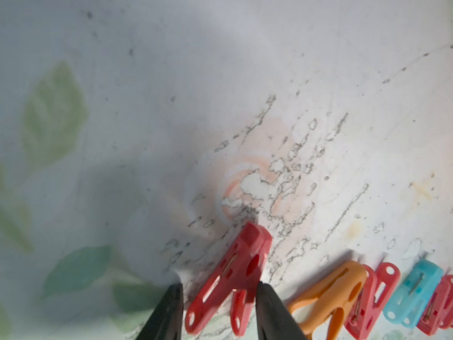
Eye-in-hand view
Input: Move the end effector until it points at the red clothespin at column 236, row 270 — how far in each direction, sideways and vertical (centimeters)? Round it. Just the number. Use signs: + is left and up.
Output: [-1, 1]
